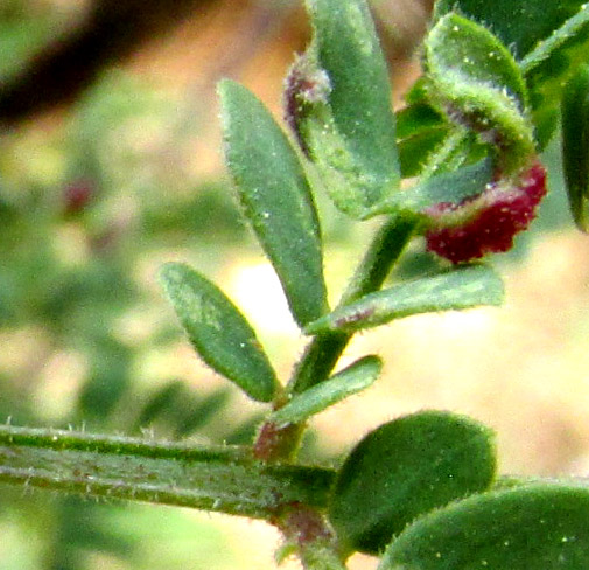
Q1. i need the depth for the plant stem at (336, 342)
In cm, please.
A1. about 6.4cm

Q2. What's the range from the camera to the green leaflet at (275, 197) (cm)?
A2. about 6.4cm

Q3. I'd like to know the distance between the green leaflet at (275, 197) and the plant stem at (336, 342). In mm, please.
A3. about 6mm

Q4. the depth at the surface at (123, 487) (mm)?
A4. about 67mm

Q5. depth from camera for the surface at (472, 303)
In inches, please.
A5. about 2.2in

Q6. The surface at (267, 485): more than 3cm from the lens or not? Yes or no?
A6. yes

